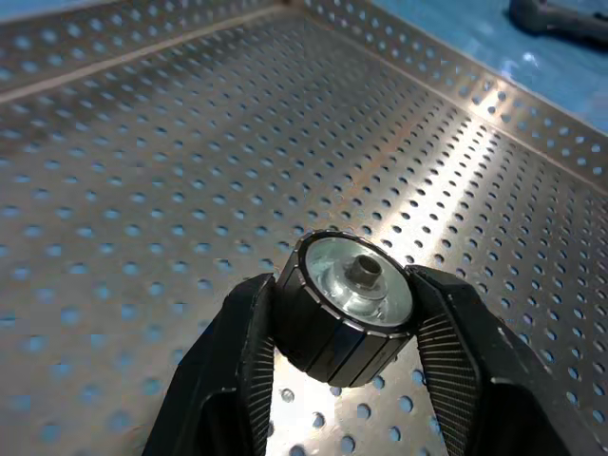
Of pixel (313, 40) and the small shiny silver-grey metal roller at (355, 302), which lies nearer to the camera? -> Should be the small shiny silver-grey metal roller at (355, 302).
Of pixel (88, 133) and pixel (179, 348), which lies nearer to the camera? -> Should be pixel (179, 348).
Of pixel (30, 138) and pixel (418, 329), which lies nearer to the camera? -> Should be pixel (418, 329).
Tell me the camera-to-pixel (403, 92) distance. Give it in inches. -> About 13.2in from the camera.
